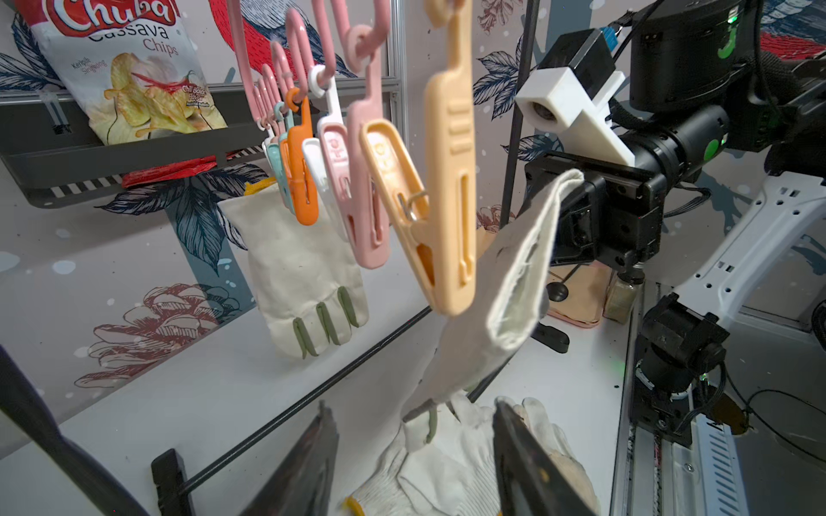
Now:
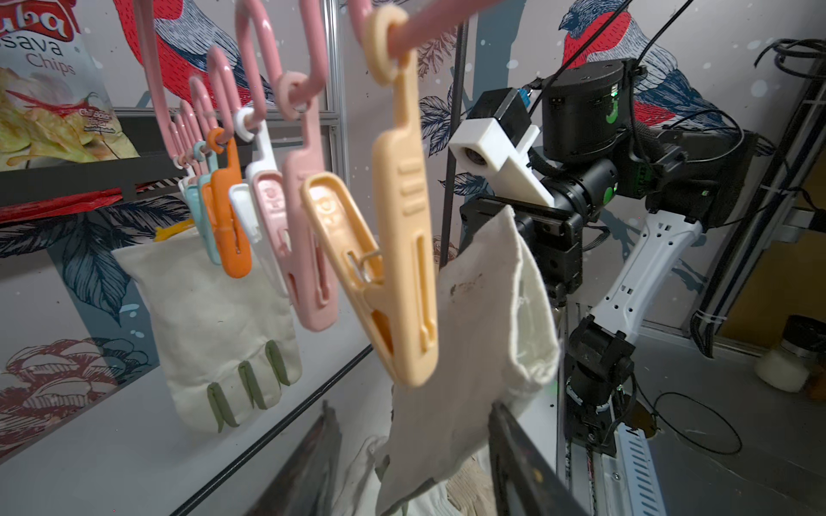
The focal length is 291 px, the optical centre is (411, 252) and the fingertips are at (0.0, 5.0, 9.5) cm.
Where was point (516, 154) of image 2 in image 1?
[591, 107]
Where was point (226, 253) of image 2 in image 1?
[298, 203]
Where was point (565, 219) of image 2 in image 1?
[644, 180]
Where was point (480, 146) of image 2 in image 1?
[549, 100]
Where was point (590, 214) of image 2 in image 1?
[682, 174]
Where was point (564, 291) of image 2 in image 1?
[634, 259]
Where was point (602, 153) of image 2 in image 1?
[709, 97]
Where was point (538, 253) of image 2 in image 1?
[608, 217]
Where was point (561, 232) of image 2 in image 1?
[639, 195]
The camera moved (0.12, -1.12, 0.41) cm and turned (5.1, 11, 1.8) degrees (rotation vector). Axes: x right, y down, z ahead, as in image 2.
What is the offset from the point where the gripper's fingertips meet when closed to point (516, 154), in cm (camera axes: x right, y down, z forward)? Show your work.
Match in image 1: (591, 107)
Lens distortion: small, but non-square pixels can throw off triangulation
Depth ≈ 19.5 cm
Right of the camera ≈ 7.0 cm
Down from the camera ≈ -6.2 cm
Offset = (right, down, depth) - fingertips = (7.0, -6.2, 19.5) - (0.0, 5.0, 9.5) = (7.0, -11.2, 10.0) cm
If I closed now, would that point be between the fingertips? no
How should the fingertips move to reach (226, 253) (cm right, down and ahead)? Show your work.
Match in image 1: (298, 203)
Lens distortion: small, but non-square pixels can throw off triangulation
Depth ≈ 17.5 cm
Right of the camera = (x - centre x) × depth / focal length = (226 - 411) × 17.5 / 291 = -11.1 cm
Down from the camera = (y - centre y) × depth / focal length = (253 - 252) × 17.5 / 291 = 0.1 cm
Offset = (right, down, depth) - fingertips = (-11.1, 0.1, 17.5) - (0.0, 5.0, 9.5) = (-11.1, -4.9, 8.0) cm
If I closed now, would that point be between the fingertips? no
